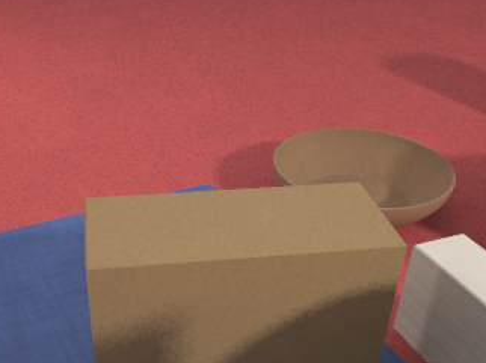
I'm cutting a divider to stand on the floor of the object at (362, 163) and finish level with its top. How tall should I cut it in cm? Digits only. 3.0
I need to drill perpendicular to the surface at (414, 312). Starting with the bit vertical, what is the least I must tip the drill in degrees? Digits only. 90
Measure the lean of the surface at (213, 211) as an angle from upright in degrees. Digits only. 90
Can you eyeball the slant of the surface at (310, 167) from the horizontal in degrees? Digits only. 40
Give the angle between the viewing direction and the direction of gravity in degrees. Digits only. 62
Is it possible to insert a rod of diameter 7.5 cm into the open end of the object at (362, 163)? Yep
